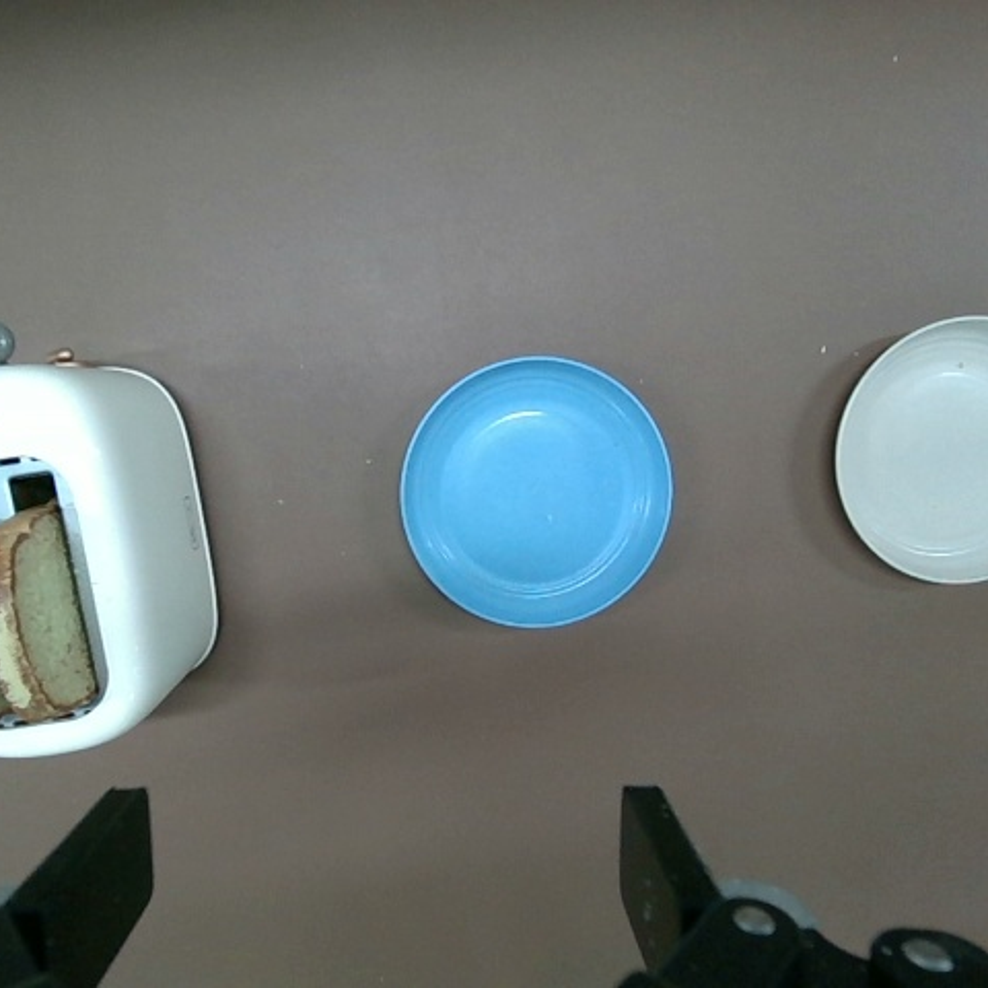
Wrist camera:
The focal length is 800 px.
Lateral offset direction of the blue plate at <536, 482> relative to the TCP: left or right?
Pretty sure it's right.

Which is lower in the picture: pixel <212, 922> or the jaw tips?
In the picture, pixel <212, 922> appears lower than the jaw tips.

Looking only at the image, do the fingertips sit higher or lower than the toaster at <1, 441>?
In the image, the fingertips appear lower than the toaster at <1, 441>.

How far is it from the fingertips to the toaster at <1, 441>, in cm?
The gap is 36.5 cm.

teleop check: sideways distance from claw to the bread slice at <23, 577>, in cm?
Around 19.8 cm left.

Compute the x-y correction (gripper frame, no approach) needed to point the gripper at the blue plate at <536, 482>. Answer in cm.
It's 8.2 cm right and 3.9 cm up.

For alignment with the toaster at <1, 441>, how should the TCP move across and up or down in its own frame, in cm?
It's 22.9 cm left and 7.2 cm up.

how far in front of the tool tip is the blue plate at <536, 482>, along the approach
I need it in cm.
I'd say 43.9 cm.

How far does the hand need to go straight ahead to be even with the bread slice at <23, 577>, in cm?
23.3 cm from the fingertips.

